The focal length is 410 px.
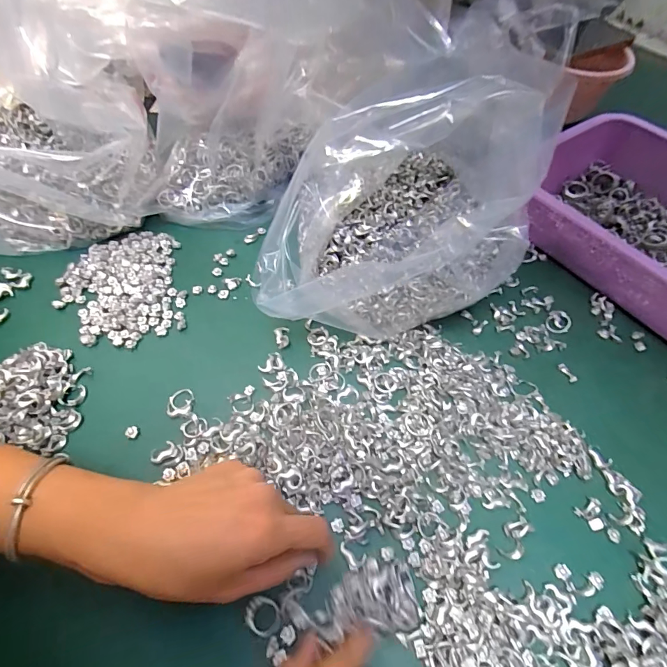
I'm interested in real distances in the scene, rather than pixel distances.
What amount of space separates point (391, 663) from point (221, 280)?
0.35 metres

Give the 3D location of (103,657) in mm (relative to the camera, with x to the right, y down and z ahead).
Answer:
(-171, 242, 303)

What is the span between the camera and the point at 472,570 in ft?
0.94

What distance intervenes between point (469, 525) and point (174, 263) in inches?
14.61

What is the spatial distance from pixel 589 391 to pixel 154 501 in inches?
14.55

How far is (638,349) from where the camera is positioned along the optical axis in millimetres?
400

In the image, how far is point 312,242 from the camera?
0.41 meters

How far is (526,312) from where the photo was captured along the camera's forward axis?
42.0 centimetres

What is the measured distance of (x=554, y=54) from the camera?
0.44 meters

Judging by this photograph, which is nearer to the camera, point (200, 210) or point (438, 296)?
point (438, 296)

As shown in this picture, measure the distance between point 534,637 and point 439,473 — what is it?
0.12 m

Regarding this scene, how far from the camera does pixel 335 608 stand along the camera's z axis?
0.871ft

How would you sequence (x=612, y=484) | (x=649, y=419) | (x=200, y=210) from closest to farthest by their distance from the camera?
(x=612, y=484), (x=649, y=419), (x=200, y=210)

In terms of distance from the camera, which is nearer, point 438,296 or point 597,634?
point 597,634

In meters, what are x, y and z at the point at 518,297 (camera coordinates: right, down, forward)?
(0.196, -0.038, 0.430)

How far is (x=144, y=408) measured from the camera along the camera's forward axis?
34.3cm

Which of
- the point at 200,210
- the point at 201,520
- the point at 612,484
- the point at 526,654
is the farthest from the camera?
the point at 200,210

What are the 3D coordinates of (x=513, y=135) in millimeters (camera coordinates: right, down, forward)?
(137, -150, 309)

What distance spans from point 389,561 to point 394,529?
22 mm

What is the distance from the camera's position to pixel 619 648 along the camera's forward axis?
26.1 cm

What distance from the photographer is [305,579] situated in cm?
27.9

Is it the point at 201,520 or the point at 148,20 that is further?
the point at 148,20

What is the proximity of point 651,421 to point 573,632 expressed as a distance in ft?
0.65
